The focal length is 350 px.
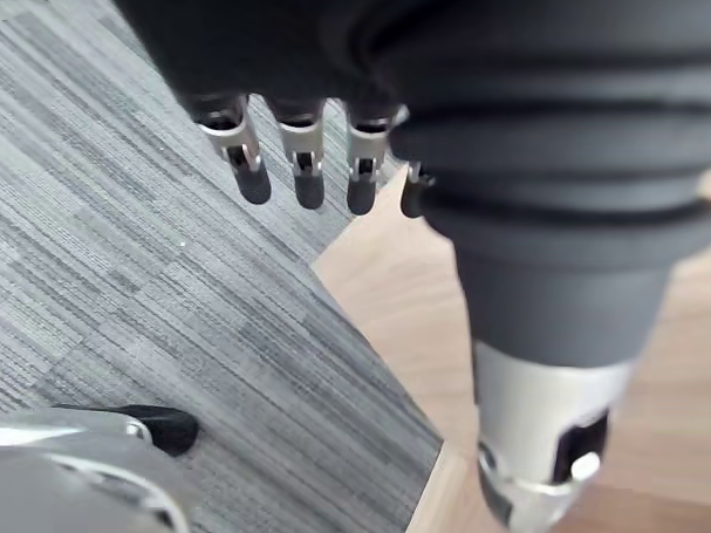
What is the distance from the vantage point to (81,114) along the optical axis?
601mm

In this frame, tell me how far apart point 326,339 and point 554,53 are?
2.044 feet

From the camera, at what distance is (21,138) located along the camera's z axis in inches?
21.66

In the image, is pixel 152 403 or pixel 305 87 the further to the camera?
pixel 152 403

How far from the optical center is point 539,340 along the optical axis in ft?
0.162

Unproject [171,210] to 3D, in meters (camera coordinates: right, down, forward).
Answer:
(-0.311, -0.095, 0.605)

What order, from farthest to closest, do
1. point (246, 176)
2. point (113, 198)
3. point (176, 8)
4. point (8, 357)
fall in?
point (113, 198), point (8, 357), point (246, 176), point (176, 8)

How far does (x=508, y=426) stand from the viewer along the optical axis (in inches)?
2.32

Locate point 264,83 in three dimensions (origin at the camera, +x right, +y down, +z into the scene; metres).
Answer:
(-0.016, -0.032, 0.064)

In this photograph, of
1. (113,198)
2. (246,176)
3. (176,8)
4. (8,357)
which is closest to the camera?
(176,8)

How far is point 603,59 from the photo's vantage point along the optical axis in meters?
0.033

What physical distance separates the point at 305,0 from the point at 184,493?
0.319m

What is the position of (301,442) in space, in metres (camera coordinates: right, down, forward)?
(-0.087, 0.282, 0.564)

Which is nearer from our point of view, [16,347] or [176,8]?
[176,8]

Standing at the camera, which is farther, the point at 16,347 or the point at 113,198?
the point at 113,198

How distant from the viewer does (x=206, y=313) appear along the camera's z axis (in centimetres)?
57.2

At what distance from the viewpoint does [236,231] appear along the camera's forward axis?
636 millimetres

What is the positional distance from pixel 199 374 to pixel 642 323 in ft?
1.919

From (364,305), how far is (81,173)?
1.620 feet

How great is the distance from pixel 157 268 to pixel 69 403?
213mm

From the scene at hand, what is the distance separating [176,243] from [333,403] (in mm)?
376

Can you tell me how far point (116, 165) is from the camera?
0.595m

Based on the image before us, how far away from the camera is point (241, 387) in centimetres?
55.5
